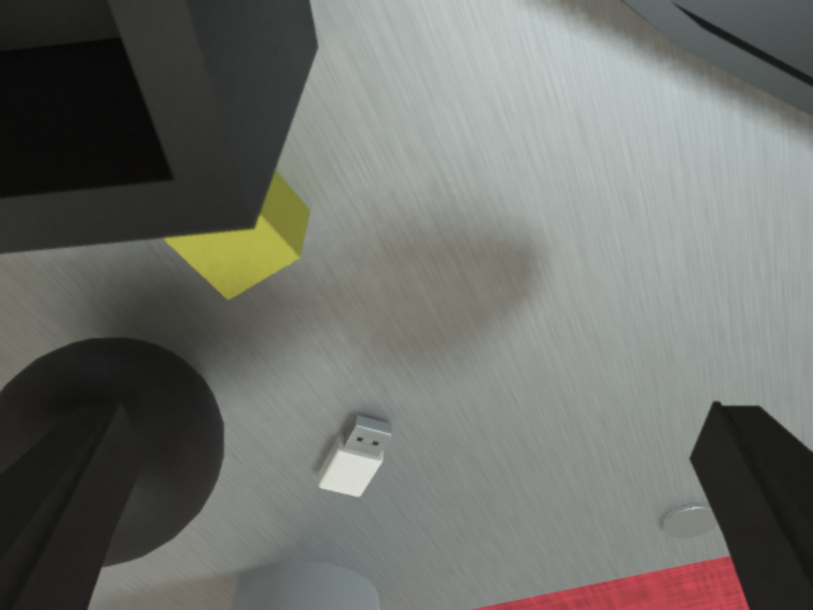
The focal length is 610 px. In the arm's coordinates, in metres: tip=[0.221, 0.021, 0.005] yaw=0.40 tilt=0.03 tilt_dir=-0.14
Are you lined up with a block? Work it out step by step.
Block: at (250, 249)
Spot straight below the gripper: (409, 255)
Offset right in the image ~ -0.034 m
Offset up in the image ~ 0.017 m
Image right, in the arm's axes = (cos(yaw), sin(yaw)) = (cos(0.40), sin(0.40)) = (0.921, 0.389)
Image up, in the arm's axes = (-sin(yaw), cos(yaw)) = (-0.389, 0.921)
Move = offset right * image right + offset up * image up = -0.034 * (0.921, 0.389) + 0.017 * (-0.389, 0.921) = (-0.038, 0.002) m
New position = tip + move = (0.221, 0.021) + (-0.038, 0.002) = (0.183, 0.023) m
Distance to move = sqrt((-0.038)**2 + 0.002**2) = 0.038 m
Lined up (within 0.02 m)? 0.038 >= 0.02, so no
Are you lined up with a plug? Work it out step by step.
Plug: at (355, 456)
Spot straight below the gripper: (409, 255)
Offset right in the image ~ -0.019 m
Offset up in the image ~ -0.071 m
Image right, in the arm's axes = (cos(yaw), sin(yaw)) = (cos(0.40), sin(0.40)) = (0.921, 0.389)
Image up, in the arm's axes = (-sin(yaw), cos(yaw)) = (-0.389, 0.921)
Move = offset right * image right + offset up * image up = -0.019 * (0.921, 0.389) + (-0.071) * (-0.389, 0.921) = (0.010, -0.073) m
New position = tip + move = (0.221, 0.021) + (0.010, -0.073) = (0.231, -0.052) m
Distance to move = sqrt(0.010**2 + (-0.073)**2) = 0.074 m
Lined up (within 0.02 m)? 0.074 >= 0.02, so no
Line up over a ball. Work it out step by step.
Ball: at (155, 413)
Spot straight below the gripper: (409, 255)
Offset right in the image ~ -0.059 m
Offset up in the image ~ -0.019 m
Image right, in the arm's axes = (cos(yaw), sin(yaw)) = (cos(0.40), sin(0.40)) = (0.921, 0.389)
Image up, in the arm's axes = (-sin(yaw), cos(yaw)) = (-0.389, 0.921)
Move = offset right * image right + offset up * image up = -0.059 * (0.921, 0.389) + (-0.019) * (-0.389, 0.921) = (-0.047, -0.040) m
New position = tip + move = (0.221, 0.021) + (-0.047, -0.040) = (0.174, -0.019) m
Distance to move = sqrt((-0.047)**2 + (-0.040)**2) = 0.062 m
Lined up already (within 0.02 m)? 0.062 >= 0.02, so no
